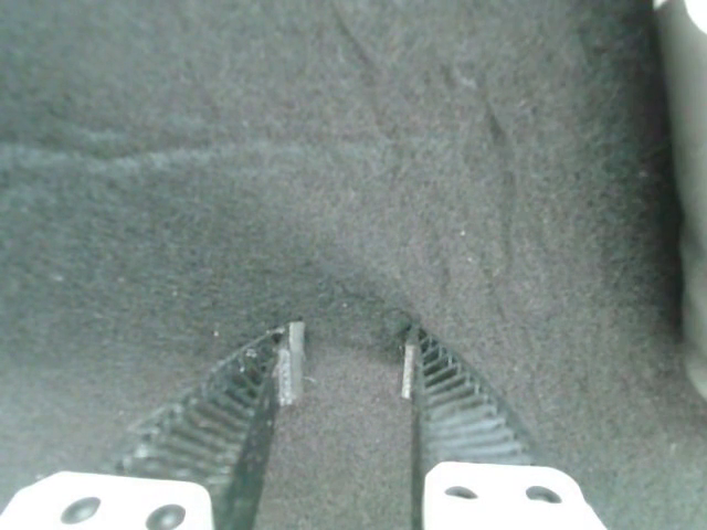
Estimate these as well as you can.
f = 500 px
The range from the camera to the bare black table @ [366, 155] is 15.6 cm.
The real-world distance between pixel [125, 499] and the bare black table @ [366, 155] is approximately 11.4 cm.
The distance between the lens and pixel [225, 165] is 15.6 cm.
Pixel [382, 456] is at a depth of 17.0 cm.
The estimated depth of pixel [297, 434] from the camera is 17.0 cm.
Seen from the camera, pixel [633, 193] lies at a depth of 15.4 cm.
Comparing pixel [252, 272] with pixel [125, 499], the nearer to the camera is pixel [125, 499].
The distance of pixel [633, 193] from pixel [382, 456] is about 11.7 cm.
